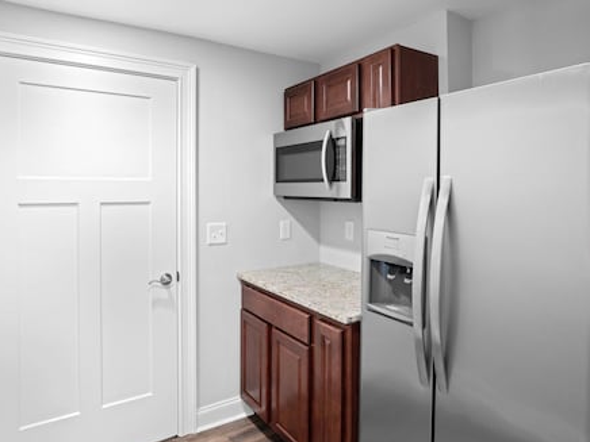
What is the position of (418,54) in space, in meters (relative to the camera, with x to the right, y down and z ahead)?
(0.60, -0.81, 2.00)

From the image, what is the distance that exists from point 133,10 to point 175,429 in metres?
2.30

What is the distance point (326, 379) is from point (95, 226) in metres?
1.40

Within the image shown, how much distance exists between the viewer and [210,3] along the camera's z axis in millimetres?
1956

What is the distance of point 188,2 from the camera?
6.36 ft

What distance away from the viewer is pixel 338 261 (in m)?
2.82

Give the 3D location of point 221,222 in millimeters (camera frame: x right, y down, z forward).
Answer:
(-453, 4, 2573)

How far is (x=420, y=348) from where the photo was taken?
1428 mm

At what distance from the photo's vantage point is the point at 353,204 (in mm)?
2664

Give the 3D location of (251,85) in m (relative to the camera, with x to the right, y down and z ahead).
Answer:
(-0.28, -0.86, 2.63)

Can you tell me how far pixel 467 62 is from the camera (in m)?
2.12

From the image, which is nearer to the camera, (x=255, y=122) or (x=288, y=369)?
(x=288, y=369)

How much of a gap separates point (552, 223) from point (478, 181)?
0.24 m

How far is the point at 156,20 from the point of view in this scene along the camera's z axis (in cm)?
215

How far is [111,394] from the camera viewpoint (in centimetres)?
229

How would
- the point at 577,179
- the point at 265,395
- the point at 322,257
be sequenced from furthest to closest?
the point at 322,257 → the point at 265,395 → the point at 577,179

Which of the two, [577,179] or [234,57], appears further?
[234,57]

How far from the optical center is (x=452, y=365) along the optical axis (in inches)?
54.0

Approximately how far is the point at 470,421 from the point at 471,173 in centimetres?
76

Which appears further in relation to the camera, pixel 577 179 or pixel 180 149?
pixel 180 149

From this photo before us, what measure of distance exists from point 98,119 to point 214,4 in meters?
0.85

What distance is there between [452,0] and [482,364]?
1.59 meters

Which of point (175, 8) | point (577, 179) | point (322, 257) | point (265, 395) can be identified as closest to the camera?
point (577, 179)
